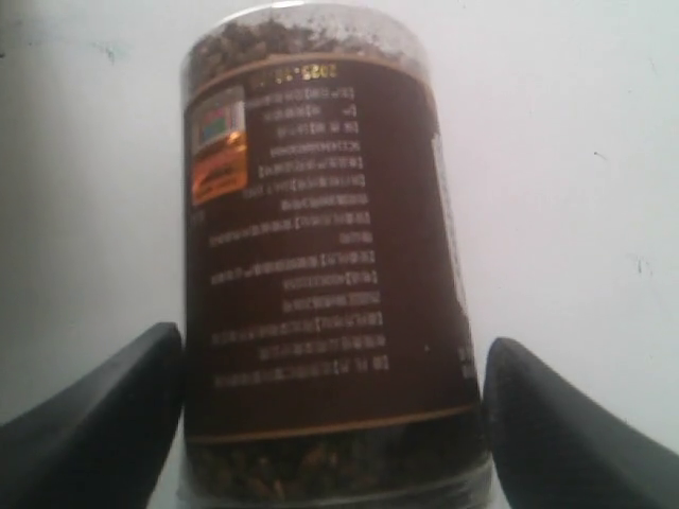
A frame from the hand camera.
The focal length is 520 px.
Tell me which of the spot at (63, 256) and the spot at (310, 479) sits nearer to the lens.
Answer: The spot at (310, 479)
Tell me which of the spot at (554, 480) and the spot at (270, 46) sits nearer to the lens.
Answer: The spot at (554, 480)
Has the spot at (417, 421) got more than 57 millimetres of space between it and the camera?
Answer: Yes
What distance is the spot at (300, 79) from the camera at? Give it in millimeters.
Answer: 110 millimetres
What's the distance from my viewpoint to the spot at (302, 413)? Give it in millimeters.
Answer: 93 millimetres
